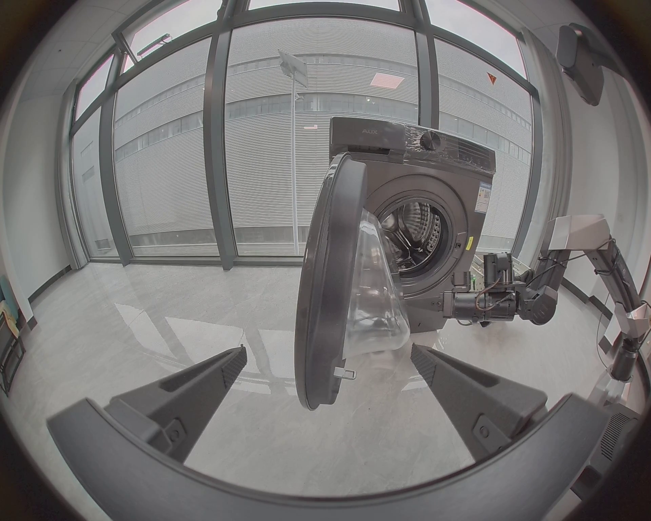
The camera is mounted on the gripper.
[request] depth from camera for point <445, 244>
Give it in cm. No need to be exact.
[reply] About 57 cm
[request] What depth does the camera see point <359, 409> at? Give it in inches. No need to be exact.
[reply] About 19 in
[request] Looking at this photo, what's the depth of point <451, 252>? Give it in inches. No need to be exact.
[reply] About 23 in
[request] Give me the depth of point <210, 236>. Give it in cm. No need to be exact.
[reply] About 133 cm
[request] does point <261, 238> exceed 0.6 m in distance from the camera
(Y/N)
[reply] Y
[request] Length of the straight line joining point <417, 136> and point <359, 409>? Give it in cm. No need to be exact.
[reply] About 87 cm
